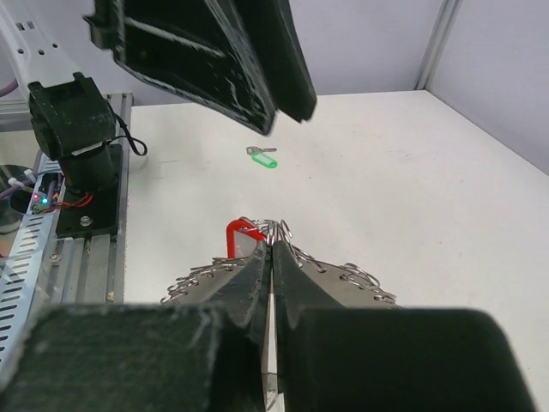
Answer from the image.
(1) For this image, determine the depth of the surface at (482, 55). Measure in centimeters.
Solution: around 70.3 centimetres
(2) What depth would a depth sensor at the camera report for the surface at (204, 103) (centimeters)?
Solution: around 15.3 centimetres
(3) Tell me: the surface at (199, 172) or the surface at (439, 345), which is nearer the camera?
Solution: the surface at (439, 345)
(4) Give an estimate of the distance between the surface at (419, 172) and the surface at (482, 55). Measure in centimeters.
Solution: around 36.0 centimetres
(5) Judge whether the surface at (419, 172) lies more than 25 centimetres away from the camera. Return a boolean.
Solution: true
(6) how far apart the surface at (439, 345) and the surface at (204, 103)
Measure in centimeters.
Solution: around 14.5 centimetres
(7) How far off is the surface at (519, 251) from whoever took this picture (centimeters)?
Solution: around 44.2 centimetres
